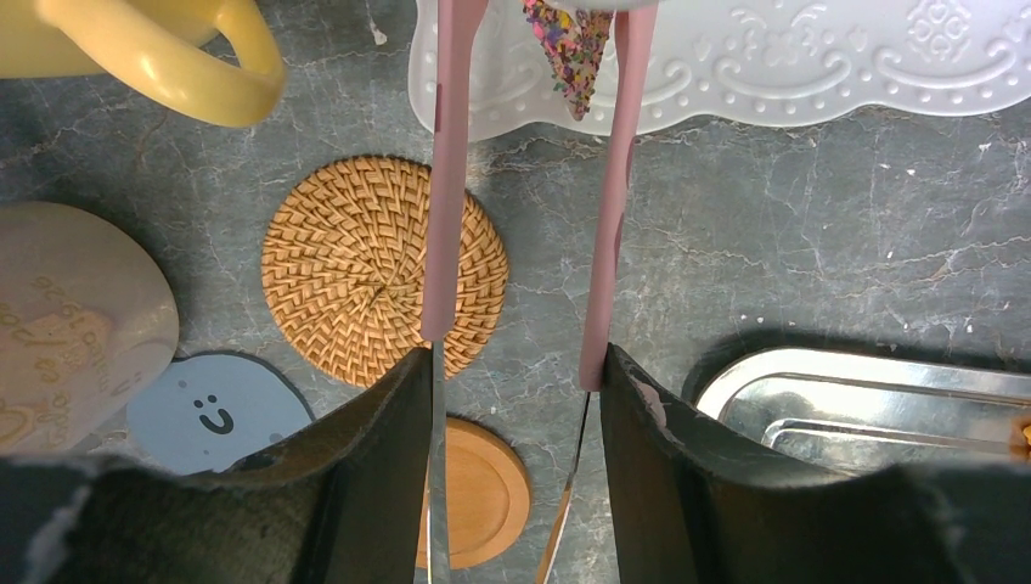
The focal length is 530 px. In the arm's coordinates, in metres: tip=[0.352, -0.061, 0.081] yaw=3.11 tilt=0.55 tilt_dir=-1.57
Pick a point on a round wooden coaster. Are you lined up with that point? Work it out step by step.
Round wooden coaster: at (488, 481)
Where the gripper would land: (521, 284)
Error right in the image ≈ -0.016 m
Error up in the image ≈ -0.096 m
Image right, in the arm's axes = (cos(yaw), sin(yaw)) = (cos(3.11), sin(3.11)) = (-1.000, 0.032)
Image up, in the arm's axes = (-sin(yaw), cos(yaw)) = (-0.032, -1.000)
Move = error right × image right + error up × image up = -0.016 × (-1.000, 0.032) + (-0.096) × (-0.032, -1.000) = (0.019, 0.095) m
New position = tip + move = (0.352, -0.061) + (0.019, 0.095) = (0.371, 0.034) m
Length of the move = √(0.019² + 0.095²) = 0.097 m
Lined up (within 0.02 m)? 0.097 ≥ 0.02, so no
